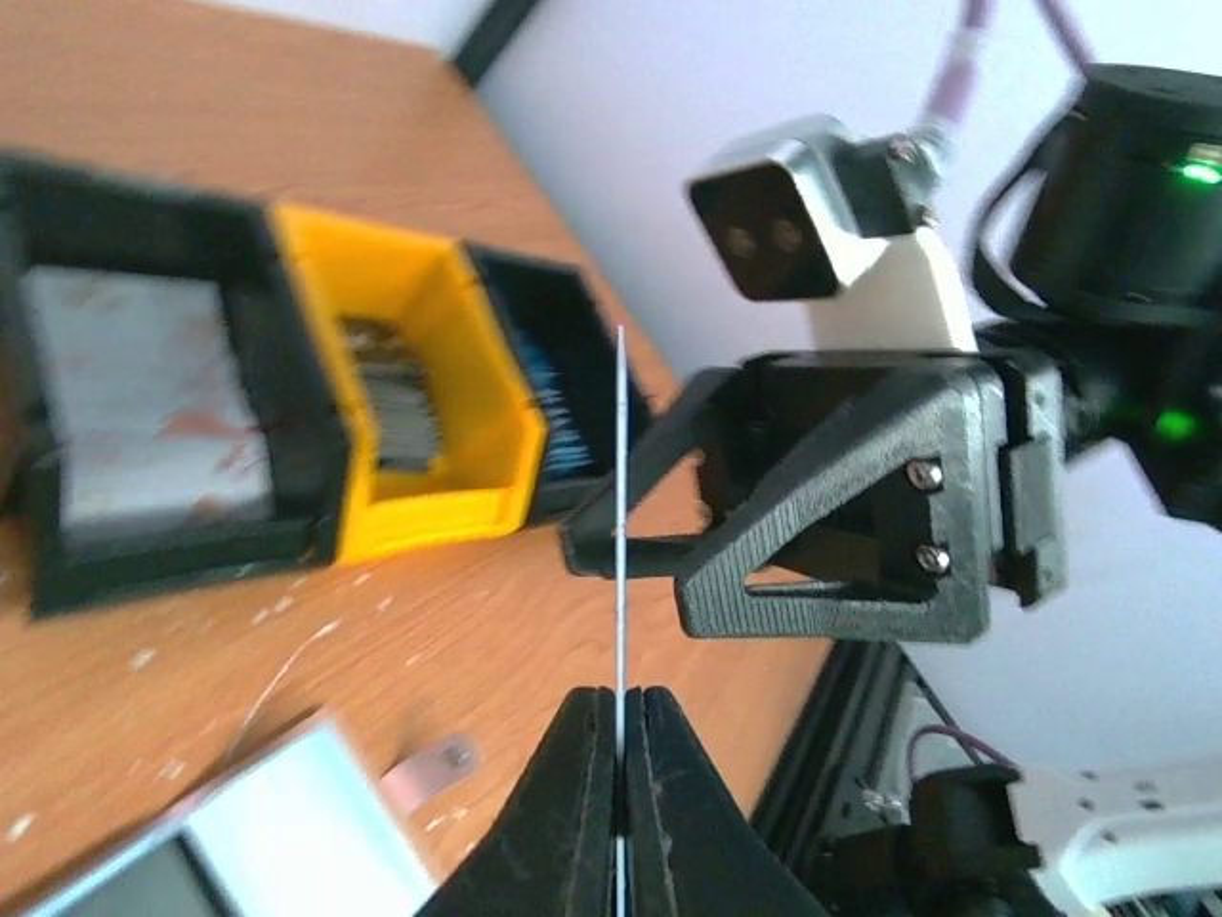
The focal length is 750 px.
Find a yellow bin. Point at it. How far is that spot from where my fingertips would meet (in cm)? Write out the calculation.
Where the fingertips would meet: at (615, 734), depth: about 9.5 cm
Yellow bin: at (354, 268), depth: about 43.0 cm
Forward = object depth - fingertip depth = 43.0 - 9.5 = 33.5 cm
Right of the fingertips: about -14.6 cm
Down from the fingertips: about -14.6 cm
Straight-line distance = sqrt(forward^2 + right^2 + down^2) = sqrt(33.5^2 + (-14.6)^2 + (-14.6)^2) = 39.4 cm
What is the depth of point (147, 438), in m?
0.333
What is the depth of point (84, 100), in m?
0.425
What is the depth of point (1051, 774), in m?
0.426
